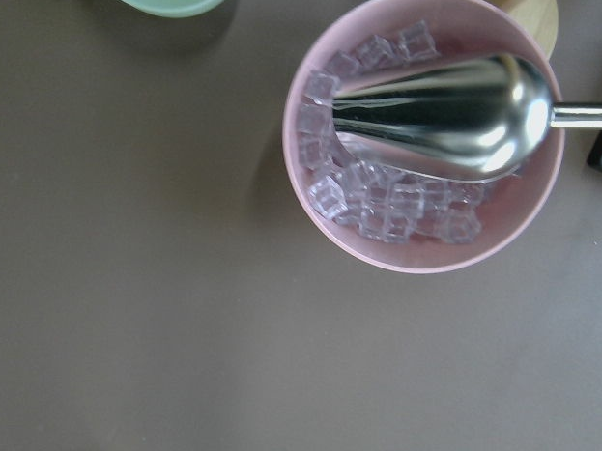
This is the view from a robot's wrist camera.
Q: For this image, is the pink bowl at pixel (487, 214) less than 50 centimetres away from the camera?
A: Yes
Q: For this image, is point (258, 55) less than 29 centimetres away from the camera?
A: No
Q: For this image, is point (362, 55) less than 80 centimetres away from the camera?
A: Yes
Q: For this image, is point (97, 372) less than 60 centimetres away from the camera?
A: Yes
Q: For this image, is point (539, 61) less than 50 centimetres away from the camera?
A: Yes
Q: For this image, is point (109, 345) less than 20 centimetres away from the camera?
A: No
